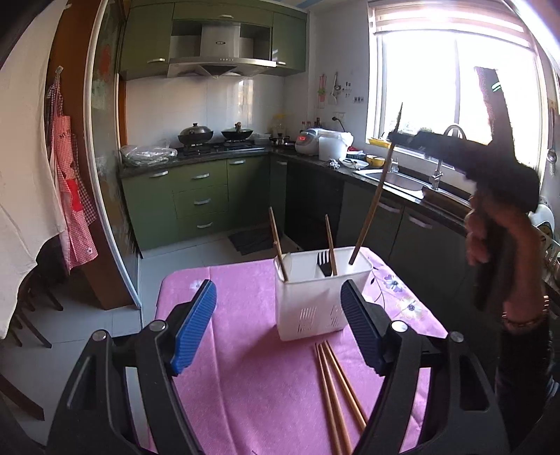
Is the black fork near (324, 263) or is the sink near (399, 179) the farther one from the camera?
Comparing the sink near (399, 179) and the black fork near (324, 263), the more distant object is the sink.
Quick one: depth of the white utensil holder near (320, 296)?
From the viewpoint of this photo, the white utensil holder near (320, 296) is 1.0 feet away.
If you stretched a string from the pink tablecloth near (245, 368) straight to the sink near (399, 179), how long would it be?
The sink near (399, 179) lies at a distance from the pink tablecloth near (245, 368) of about 4.4 feet.
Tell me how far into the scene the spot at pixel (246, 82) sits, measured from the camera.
From the viewpoint of this photo, the spot at pixel (246, 82) is 6.2 feet away.
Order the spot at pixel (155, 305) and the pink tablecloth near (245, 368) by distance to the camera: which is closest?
Between the spot at pixel (155, 305) and the pink tablecloth near (245, 368), the one that comes first in depth is the pink tablecloth near (245, 368).
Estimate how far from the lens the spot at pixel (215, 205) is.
The camera is separated from the spot at pixel (215, 205) by 5.9 feet.
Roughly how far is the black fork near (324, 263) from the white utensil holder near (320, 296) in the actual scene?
The real-world distance between the black fork near (324, 263) and the white utensil holder near (320, 296) is approximately 0.2 feet.
